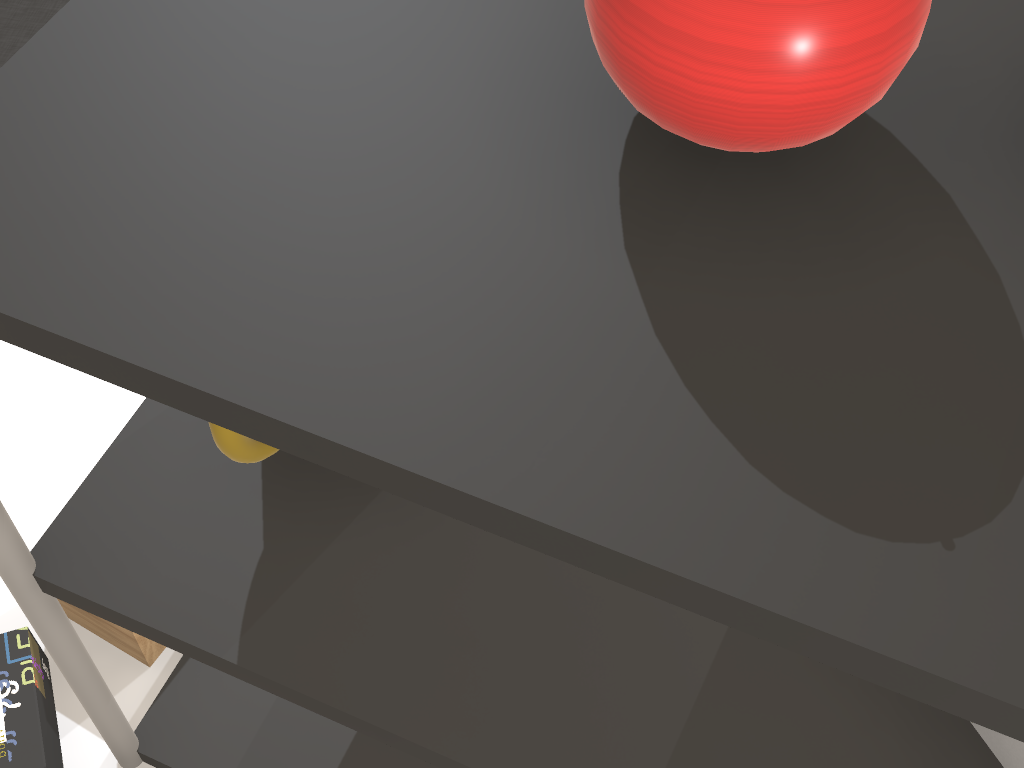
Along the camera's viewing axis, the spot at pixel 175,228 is 0.32 m out.
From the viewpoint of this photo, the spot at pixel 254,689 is 0.59 m away.
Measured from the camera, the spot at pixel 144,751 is 0.58 m away.
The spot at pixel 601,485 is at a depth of 0.28 m.
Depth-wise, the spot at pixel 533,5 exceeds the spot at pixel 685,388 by 0.08 m.
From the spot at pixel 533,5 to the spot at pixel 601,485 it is 0.16 m.
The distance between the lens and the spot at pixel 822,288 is 0.31 m.
